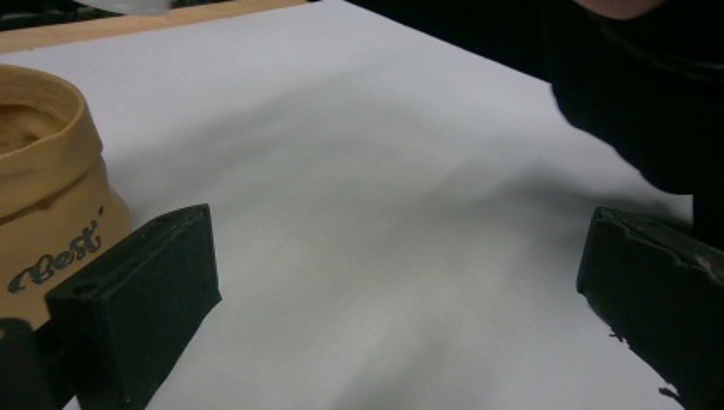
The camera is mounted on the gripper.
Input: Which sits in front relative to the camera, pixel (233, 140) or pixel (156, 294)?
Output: pixel (156, 294)
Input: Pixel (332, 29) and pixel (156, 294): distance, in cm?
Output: 45.9 centimetres
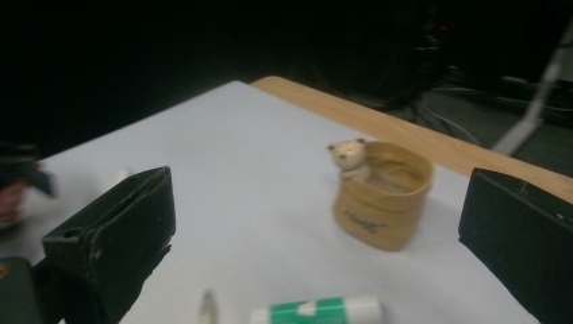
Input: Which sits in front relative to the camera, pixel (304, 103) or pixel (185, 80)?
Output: pixel (304, 103)
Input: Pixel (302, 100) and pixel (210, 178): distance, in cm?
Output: 27.2 centimetres
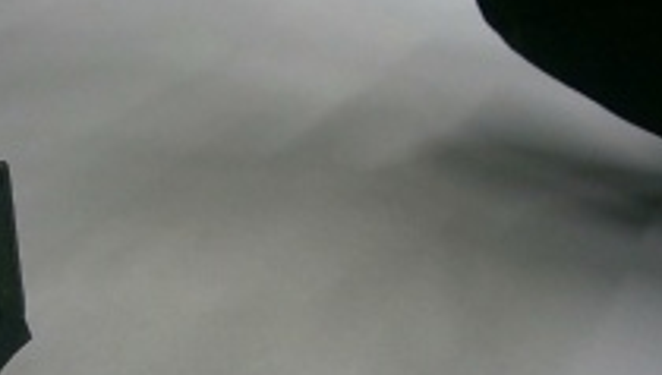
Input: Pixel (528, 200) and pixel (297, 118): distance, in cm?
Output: 8.9 centimetres
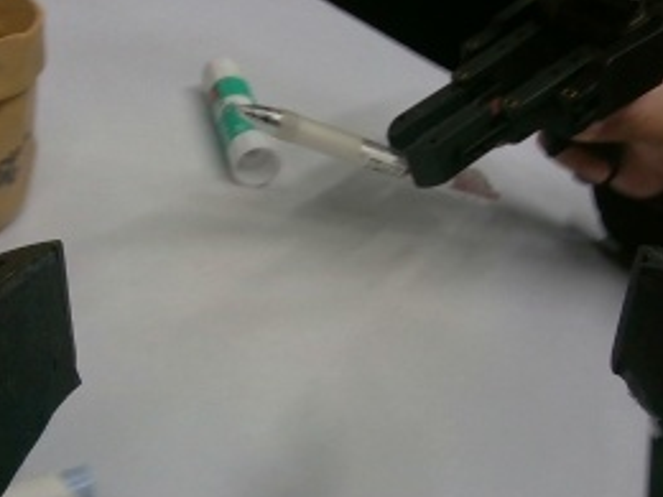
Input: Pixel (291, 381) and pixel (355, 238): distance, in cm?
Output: 10.4 centimetres
